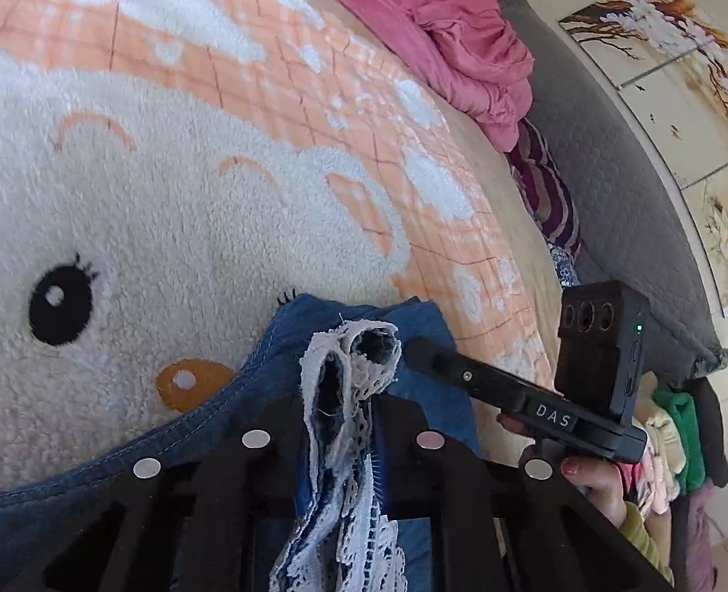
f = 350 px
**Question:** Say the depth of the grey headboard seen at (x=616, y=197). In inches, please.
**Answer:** 45 inches.

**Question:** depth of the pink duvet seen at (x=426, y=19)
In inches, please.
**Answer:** 22 inches.

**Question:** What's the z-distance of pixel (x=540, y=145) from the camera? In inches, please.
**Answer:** 45 inches.

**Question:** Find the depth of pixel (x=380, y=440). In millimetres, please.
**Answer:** 83 millimetres.

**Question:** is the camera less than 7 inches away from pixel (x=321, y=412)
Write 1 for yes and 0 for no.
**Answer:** 1

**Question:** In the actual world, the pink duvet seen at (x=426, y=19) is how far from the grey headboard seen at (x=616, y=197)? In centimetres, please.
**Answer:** 108 centimetres.

